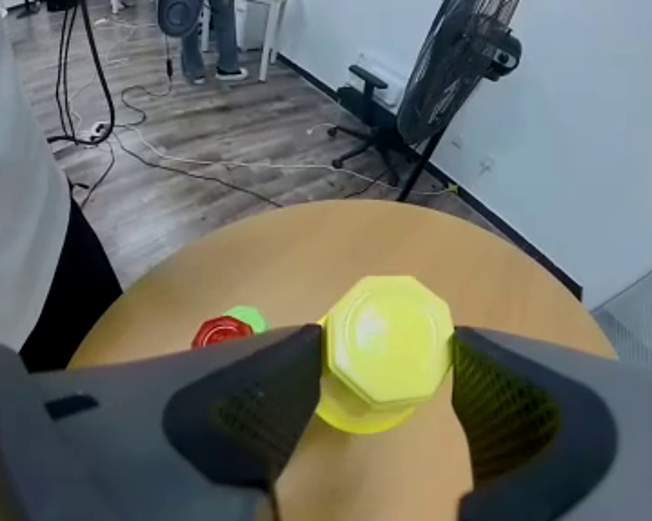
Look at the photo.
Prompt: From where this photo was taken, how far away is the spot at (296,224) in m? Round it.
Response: 0.47 meters

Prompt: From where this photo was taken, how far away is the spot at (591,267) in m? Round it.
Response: 1.28 meters

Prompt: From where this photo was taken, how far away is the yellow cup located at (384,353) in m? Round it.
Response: 0.11 meters

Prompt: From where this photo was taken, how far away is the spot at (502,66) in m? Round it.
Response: 0.55 meters

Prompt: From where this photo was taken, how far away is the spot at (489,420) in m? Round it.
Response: 0.09 meters

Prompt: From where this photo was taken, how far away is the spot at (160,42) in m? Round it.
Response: 2.26 meters

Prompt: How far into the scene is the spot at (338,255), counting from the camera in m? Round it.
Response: 0.45 meters

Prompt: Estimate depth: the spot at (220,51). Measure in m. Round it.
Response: 1.85 meters

